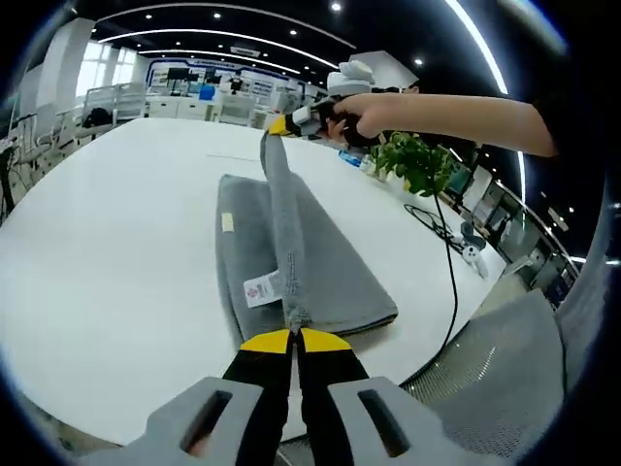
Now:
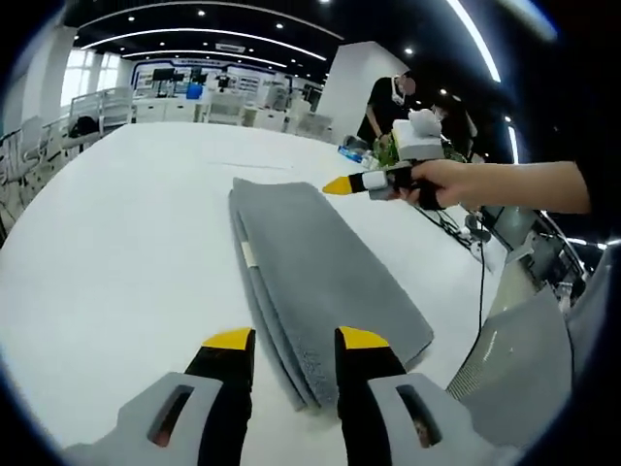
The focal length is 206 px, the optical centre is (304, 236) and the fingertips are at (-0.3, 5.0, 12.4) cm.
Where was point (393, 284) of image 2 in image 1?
[364, 270]
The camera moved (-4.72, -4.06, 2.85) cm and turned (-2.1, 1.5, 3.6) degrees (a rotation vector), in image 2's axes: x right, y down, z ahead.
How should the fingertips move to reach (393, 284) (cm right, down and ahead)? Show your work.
Same point in image 1: (364, 270)
Lens distortion: too large to triangulate
Depth ~ 25.7 cm
Right of the camera ~ 12.1 cm
Down from the camera ~ 6.6 cm
From the fingertips = (right, down, depth) - fingertips = (12.1, 6.6, 25.7) - (-0.3, 5.0, 12.4) = (12.4, 1.6, 13.3) cm
Between the fingers? no
